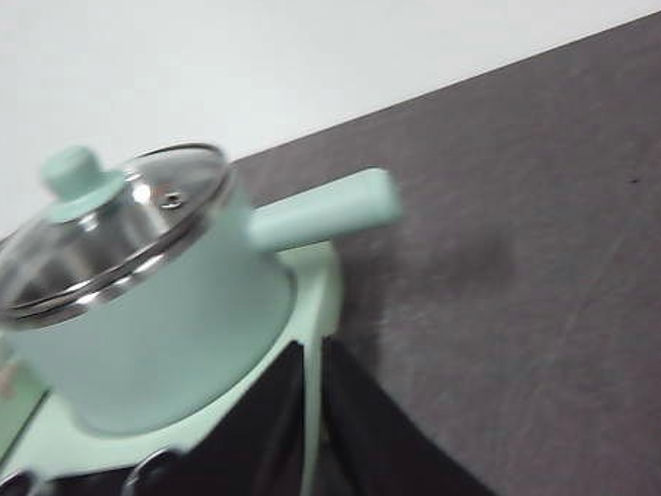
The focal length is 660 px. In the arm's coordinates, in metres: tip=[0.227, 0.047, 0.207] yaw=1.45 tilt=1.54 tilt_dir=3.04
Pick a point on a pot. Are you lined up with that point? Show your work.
Pot: pixel (140, 293)
Going straight down, the gripper lands: below the picture
Offset right in the picture ~ -0.111 m
Offset up in the picture ~ 0.168 m
Picture right, in the arm's axes = (cos(yaw), sin(yaw)) = (cos(1.45), sin(1.45)) = (0.121, 0.993)
Picture up, in the arm's axes = (-sin(yaw), cos(yaw)) = (-0.993, 0.121)
Move = offset right * picture right + offset up * picture up = -0.111 * (0.121, 0.993) + 0.168 * (-0.993, 0.121) = (-0.180, -0.090) m
New position = tip + move = (0.227, 0.047) + (-0.180, -0.090) = (0.047, -0.043) m
Distance to move = sqrt((-0.180)**2 + (-0.090)**2) = 0.201 m
Lined up (within 0.02 m)? 0.201 >= 0.02, so no
